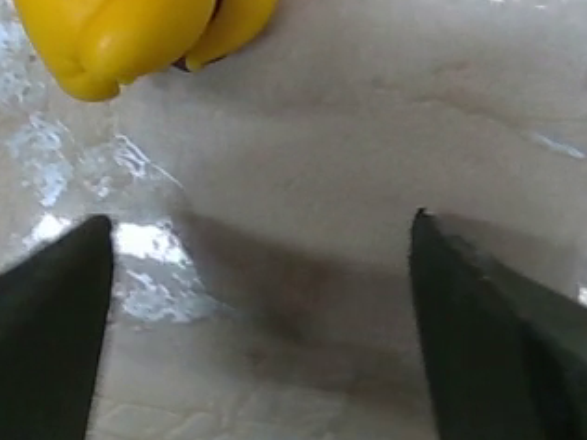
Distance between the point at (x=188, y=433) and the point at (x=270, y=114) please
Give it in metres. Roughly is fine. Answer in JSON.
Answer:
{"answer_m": 0.08}
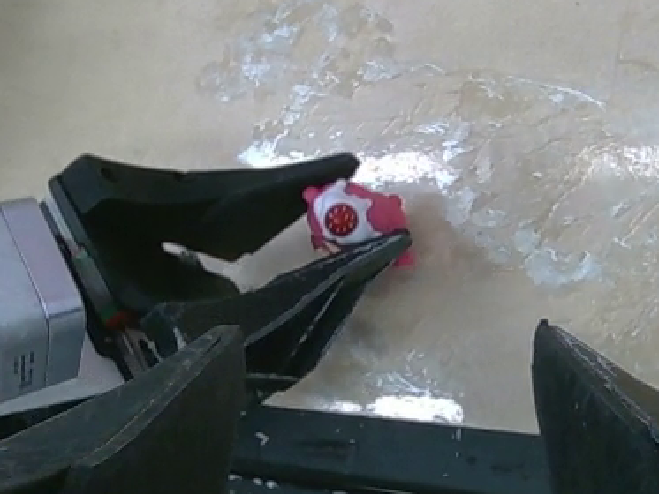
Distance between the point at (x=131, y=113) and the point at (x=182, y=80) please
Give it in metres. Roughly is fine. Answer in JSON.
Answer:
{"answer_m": 0.04}
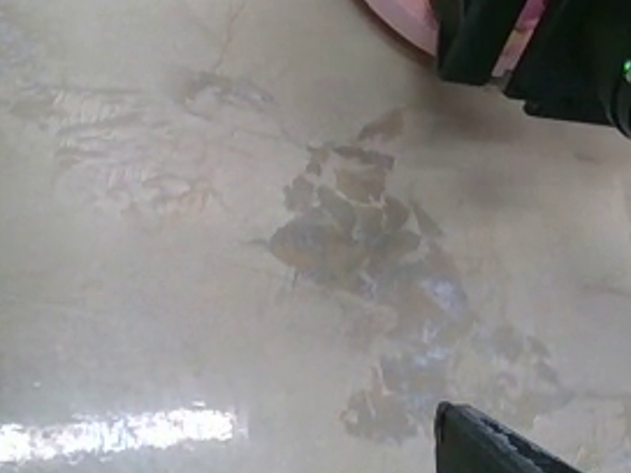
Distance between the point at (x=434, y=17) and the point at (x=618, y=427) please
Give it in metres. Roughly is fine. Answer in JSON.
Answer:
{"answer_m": 0.23}
